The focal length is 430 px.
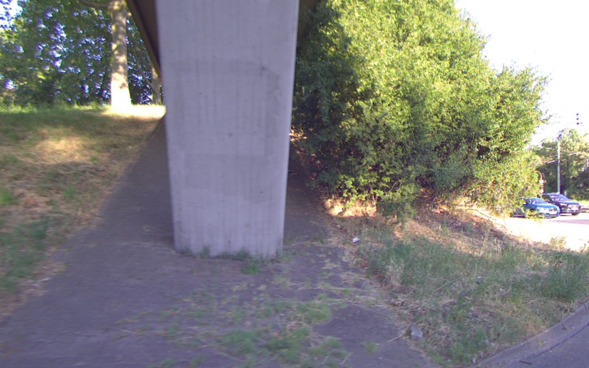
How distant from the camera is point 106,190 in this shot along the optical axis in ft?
24.2

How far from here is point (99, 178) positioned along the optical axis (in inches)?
302

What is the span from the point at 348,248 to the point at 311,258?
3.09ft

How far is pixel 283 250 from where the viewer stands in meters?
6.22

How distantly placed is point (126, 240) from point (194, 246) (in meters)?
0.88

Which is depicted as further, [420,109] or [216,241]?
[420,109]

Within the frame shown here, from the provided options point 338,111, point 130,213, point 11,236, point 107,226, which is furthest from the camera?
point 338,111

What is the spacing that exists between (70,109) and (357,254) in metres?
10.6

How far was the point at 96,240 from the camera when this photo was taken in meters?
5.68

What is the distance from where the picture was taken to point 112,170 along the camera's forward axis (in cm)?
825

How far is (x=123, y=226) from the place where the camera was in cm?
623

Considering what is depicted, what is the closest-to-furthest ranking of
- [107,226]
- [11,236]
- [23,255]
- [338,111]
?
1. [23,255]
2. [11,236]
3. [107,226]
4. [338,111]

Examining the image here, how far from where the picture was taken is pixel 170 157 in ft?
17.0

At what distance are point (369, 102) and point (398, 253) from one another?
3.02 metres

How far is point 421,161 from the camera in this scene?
27.0ft

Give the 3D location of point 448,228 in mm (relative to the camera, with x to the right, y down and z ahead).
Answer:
(3232, 890, 8715)

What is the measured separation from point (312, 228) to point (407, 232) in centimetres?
207

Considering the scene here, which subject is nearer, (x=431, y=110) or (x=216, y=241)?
(x=216, y=241)

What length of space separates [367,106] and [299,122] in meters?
1.40

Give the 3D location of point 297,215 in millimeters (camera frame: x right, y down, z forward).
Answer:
(84, 579, 8232)

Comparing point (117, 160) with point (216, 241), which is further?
point (117, 160)

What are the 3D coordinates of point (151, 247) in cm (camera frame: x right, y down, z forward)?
(-183, 80, 576)

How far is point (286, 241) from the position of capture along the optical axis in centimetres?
669
